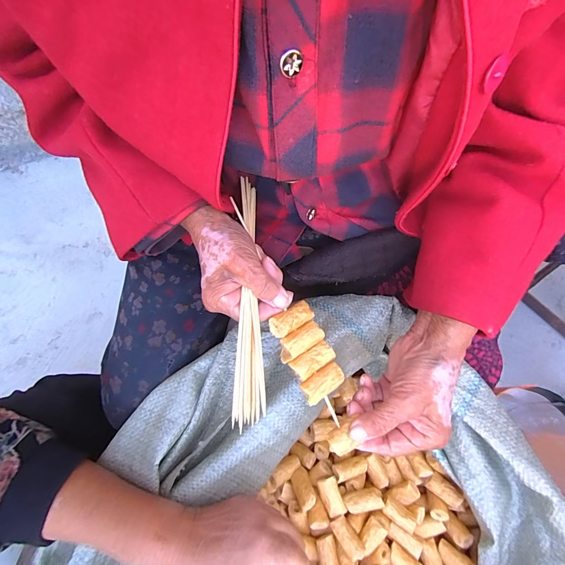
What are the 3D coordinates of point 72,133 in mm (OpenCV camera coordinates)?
(-178, -126, 275)

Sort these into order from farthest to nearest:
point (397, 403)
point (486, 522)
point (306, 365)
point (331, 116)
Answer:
point (486, 522), point (306, 365), point (397, 403), point (331, 116)

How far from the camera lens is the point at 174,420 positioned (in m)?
0.32

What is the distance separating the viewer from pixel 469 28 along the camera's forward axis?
0.485ft

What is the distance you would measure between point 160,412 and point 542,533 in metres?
0.40

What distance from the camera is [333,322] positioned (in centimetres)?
35.1

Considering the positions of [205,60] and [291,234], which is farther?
[291,234]

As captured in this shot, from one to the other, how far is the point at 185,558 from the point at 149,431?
0.11 metres

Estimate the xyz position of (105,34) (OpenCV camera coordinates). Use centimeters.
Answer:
(-10.8, -15.1, 19.7)

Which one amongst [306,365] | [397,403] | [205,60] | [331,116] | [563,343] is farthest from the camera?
[563,343]

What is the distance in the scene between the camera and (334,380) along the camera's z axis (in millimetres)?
282

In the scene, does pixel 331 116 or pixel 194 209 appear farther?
pixel 194 209

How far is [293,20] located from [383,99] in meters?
0.07

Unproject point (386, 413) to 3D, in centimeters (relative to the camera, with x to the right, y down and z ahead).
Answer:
(8.3, 10.5, 25.9)

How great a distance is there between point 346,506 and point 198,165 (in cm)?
37.6

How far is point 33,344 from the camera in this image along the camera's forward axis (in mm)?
792

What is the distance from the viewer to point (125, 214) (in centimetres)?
29.2

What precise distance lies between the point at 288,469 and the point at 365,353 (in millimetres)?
163

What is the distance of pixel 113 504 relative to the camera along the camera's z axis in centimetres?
26.8

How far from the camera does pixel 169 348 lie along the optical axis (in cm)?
34.8

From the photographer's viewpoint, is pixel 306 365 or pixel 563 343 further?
pixel 563 343

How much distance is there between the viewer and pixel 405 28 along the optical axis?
18.1 centimetres

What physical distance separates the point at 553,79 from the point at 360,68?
143 mm
